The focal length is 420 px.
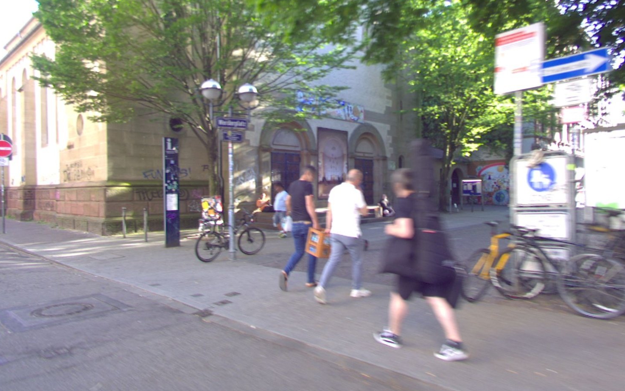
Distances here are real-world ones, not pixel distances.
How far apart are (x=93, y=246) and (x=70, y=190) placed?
21.0 ft

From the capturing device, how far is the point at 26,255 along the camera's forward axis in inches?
395

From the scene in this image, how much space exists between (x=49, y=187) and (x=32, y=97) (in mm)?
5113

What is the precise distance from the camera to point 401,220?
3.61 metres

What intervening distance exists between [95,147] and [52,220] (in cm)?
482

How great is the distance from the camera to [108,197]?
14.0 metres

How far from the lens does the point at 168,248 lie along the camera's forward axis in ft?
34.4

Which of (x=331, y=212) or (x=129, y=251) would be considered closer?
(x=331, y=212)

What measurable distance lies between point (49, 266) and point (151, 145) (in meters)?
7.30

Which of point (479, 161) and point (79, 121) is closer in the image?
point (79, 121)

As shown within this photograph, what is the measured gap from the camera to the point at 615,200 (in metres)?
4.56

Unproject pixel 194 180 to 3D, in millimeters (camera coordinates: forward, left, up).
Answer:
(16157, 4457, 542)

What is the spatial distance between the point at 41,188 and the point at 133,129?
9.16m

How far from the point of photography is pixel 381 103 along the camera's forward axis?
23.5 metres

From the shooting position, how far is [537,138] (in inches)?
1209

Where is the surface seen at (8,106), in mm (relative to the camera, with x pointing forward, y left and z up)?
(25863, 18112, 5165)

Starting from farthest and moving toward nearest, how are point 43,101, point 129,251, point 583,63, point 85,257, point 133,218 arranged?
1. point 43,101
2. point 133,218
3. point 129,251
4. point 85,257
5. point 583,63

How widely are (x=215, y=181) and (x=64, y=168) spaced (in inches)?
296

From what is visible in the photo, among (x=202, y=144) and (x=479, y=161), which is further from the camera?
(x=479, y=161)

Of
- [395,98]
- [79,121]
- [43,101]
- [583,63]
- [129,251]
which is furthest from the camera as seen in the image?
[395,98]

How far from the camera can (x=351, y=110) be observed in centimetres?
2144

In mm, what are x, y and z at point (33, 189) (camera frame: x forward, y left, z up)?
(21526, 13810, 284)

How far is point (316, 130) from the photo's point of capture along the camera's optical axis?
19692 millimetres
